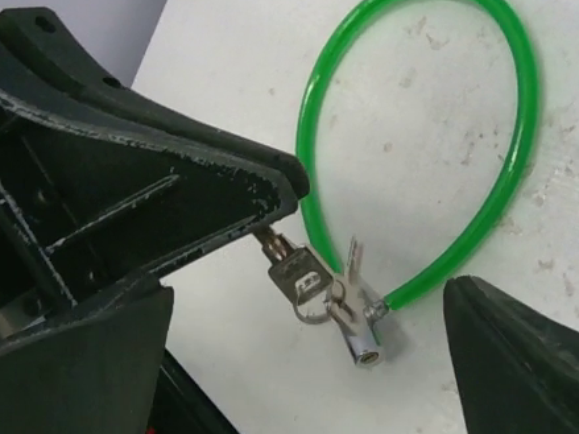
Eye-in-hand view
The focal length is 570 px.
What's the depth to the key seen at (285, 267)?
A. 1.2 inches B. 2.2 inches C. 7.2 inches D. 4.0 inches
C
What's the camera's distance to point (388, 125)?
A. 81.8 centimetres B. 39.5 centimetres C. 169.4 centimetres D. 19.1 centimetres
B
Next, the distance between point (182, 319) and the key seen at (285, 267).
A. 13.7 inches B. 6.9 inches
A
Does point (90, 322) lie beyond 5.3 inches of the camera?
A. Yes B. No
B
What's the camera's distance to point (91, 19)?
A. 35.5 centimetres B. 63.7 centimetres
B
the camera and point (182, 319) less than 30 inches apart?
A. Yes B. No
A
